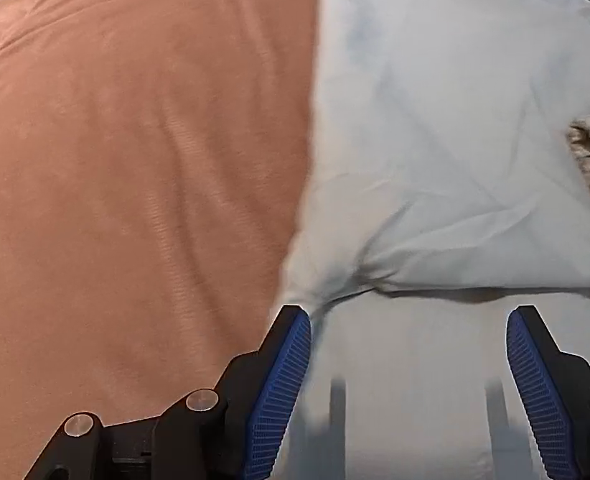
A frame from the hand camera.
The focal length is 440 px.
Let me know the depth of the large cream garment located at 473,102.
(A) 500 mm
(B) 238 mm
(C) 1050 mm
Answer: B
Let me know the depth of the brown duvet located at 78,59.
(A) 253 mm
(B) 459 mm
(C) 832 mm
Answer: A
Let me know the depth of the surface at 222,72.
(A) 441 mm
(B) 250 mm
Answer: B
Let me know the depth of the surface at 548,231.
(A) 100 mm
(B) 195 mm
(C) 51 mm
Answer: B
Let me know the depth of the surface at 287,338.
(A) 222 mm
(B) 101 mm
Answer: B
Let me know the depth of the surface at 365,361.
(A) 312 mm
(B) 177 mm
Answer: B
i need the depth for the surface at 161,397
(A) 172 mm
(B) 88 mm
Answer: A
